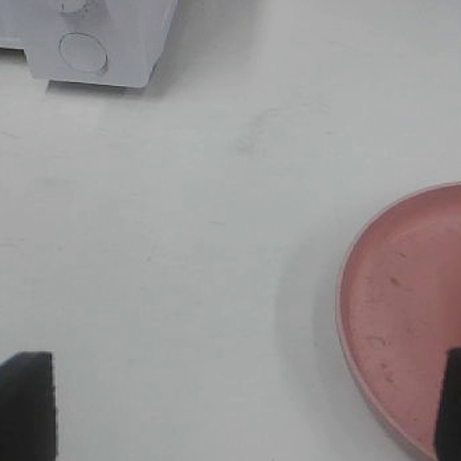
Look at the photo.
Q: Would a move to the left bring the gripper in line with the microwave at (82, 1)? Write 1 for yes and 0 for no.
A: 1
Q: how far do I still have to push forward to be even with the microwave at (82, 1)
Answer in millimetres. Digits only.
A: 379
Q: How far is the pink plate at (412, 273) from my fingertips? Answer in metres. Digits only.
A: 0.318
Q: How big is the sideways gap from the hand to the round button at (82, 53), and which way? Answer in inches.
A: left: 4.6
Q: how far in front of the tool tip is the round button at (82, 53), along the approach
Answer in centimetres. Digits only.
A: 42.1
